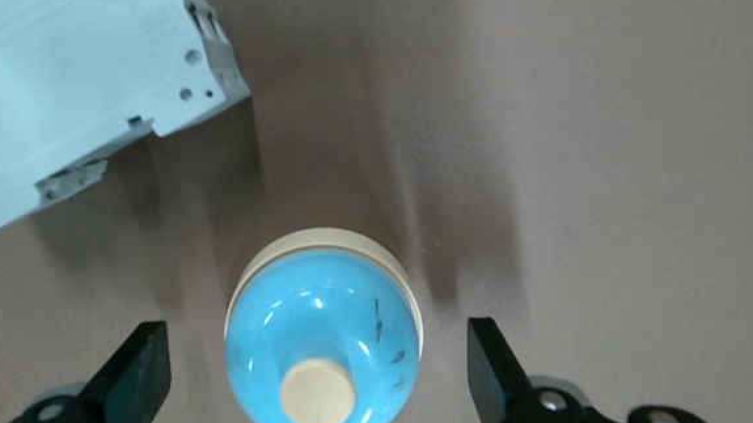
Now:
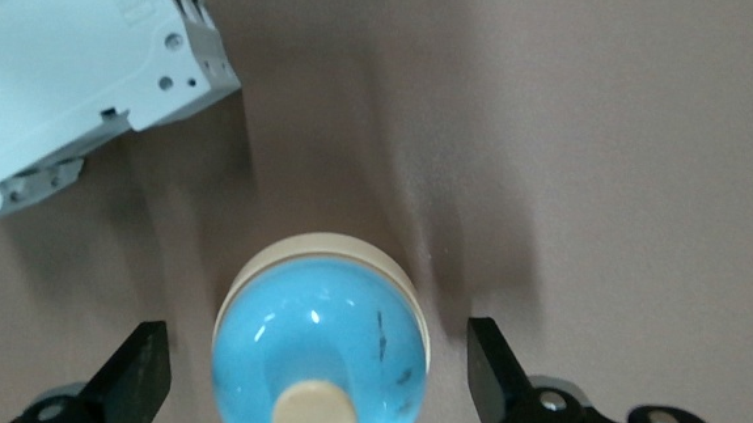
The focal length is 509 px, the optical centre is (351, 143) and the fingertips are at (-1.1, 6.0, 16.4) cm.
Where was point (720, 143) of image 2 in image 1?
[691, 146]
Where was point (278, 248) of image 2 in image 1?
[285, 241]
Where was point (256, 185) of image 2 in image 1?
[264, 182]
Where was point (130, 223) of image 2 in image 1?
[150, 218]
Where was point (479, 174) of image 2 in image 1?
[469, 175]
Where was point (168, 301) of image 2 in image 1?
[183, 290]
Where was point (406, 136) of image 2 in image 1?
[402, 139]
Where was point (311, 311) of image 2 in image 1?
[315, 298]
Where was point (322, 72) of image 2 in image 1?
[325, 79]
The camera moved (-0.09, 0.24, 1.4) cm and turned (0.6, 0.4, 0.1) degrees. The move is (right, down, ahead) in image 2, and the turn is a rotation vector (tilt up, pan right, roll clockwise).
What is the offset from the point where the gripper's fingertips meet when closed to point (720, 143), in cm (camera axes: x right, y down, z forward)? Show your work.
In image 1: (691, 146)
Lens distortion: small
Corrected for the turn = (691, 146) rotated by (-0.6, -0.4, -0.1) degrees = (686, 151)
Parallax in x = 686 - 720 = -34 px
Pixels from centre = 686 - 351 = 335 px
Depth = (focal length * move right - pixels from centre * move ahead) / parallax = (509 * (-0.09) - 335 * 1.4) / (-34) = (-45.81 - 469) / (-34) = -514.81 / (-34) = 15.1 cm
Right of the camera ~ 11.1 cm
Down from the camera ~ 0.0 cm
Offset = (right, down, depth) - fingertips = (11.1, 0.0, 15.1) - (-1.1, 6.0, 16.4) = (12.2, -6.0, -1.3) cm
Between the fingers? no
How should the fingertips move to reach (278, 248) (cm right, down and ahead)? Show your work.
In image 1: (285, 241)
Lens distortion: small
Corrected for the turn = (285, 241) rotated by (-0.6, -0.4, -0.1) degrees = (281, 247)
Parallax in x = 281 - 278 = 3 px, too small to triangulate
Estimated depth ~ 14.9 cm
Right of the camera = (x - centre x) * depth / focal length = (278 - 351) * 14.9 / 509 = -2.1 cm
Down from the camera = (y - centre y) * depth / focal length = (248 - 143) * 14.9 / 509 = 3.1 cm
Offset = (right, down, depth) - fingertips = (-2.1, 3.1, 14.9) - (-1.1, 6.0, 16.4) = (-1.0, -2.9, -1.5) cm
Between the fingers? no
